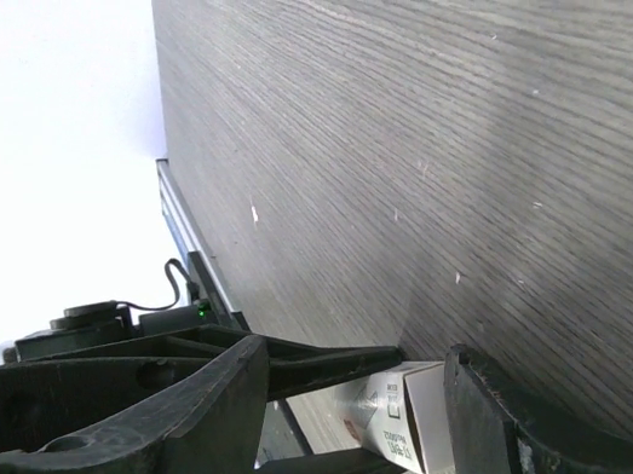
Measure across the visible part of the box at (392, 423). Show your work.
True span ≈ 3.0 cm
Opposite edges: (388, 371), (396, 463)
Span in the image = √((396 - 388)² + (463 - 371)²) = 92 px
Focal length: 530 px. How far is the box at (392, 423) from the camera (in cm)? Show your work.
Distance = focal length × true span / span in the image = 530 × 3.0 / 92 = 17.3 cm
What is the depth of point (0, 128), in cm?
55.9
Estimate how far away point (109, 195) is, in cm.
65.1
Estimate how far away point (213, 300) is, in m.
0.447
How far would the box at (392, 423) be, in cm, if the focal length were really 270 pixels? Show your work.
Distance = focal length × true span / span in the image = 270 × 3.0 / 92 = 8.8 cm
